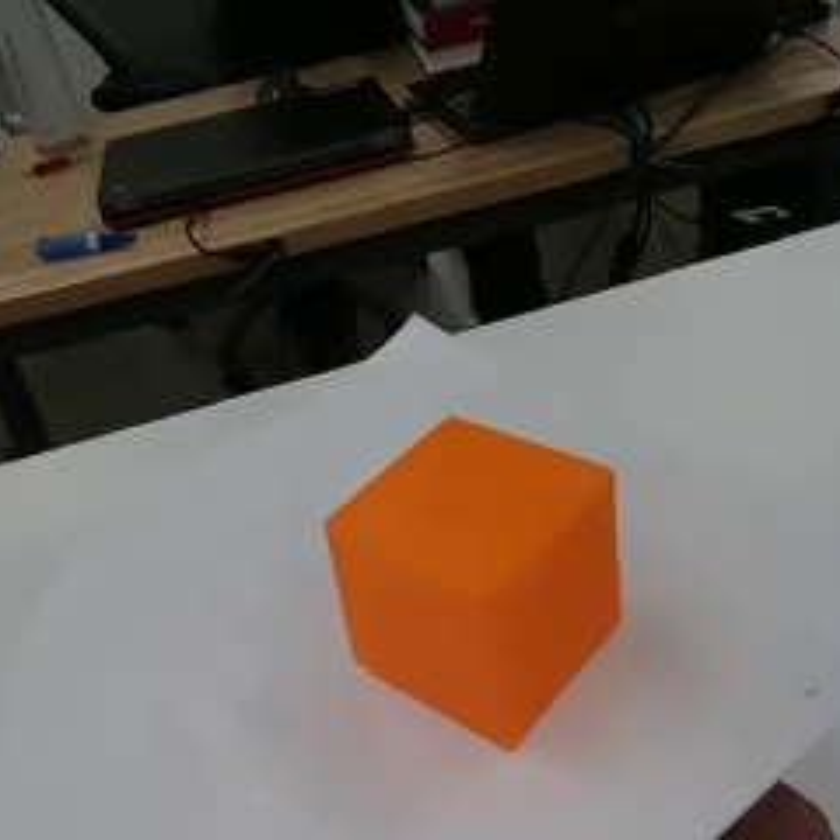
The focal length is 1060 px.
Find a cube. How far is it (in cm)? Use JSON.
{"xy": [477, 575], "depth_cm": 23.4}
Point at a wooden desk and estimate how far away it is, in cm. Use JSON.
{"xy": [26, 246], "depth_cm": 122.2}
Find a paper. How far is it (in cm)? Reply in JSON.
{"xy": [85, 666], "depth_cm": 30.3}
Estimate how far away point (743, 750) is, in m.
0.235
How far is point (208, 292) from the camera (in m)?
1.140
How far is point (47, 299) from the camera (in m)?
1.124
